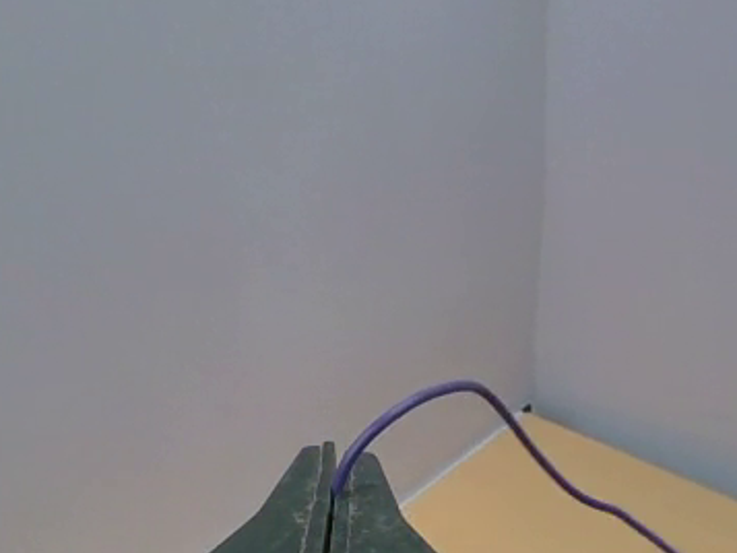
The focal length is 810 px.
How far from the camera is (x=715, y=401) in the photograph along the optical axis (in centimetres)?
94.3

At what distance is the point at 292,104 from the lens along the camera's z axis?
0.696 metres

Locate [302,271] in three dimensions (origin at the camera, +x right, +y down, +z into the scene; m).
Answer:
(-0.061, -0.003, 0.755)

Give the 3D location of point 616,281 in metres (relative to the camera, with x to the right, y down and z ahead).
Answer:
(0.302, 0.007, 0.990)

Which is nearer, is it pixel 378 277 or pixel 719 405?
pixel 378 277

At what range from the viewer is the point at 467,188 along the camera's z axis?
0.910 m

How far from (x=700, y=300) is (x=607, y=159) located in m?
0.192

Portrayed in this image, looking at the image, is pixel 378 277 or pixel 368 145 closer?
pixel 368 145

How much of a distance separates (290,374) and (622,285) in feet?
1.460

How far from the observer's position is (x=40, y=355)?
0.581 metres

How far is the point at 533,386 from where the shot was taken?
1.144 m

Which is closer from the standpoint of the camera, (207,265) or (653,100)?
(207,265)

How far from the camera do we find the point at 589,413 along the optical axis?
42.76 inches

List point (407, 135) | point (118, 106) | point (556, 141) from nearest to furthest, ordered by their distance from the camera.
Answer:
point (118, 106) < point (407, 135) < point (556, 141)

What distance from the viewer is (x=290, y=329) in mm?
763

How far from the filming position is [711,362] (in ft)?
3.060

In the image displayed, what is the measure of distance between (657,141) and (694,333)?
225mm

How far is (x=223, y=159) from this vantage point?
658 millimetres

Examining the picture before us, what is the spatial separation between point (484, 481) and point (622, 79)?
19.64 inches

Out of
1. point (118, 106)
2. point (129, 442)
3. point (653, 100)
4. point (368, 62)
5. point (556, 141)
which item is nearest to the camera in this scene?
point (118, 106)

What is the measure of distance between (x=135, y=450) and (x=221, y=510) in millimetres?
132

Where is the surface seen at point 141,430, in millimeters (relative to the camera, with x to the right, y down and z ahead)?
(-190, 128, 664)

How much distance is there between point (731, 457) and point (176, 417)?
2.175 feet
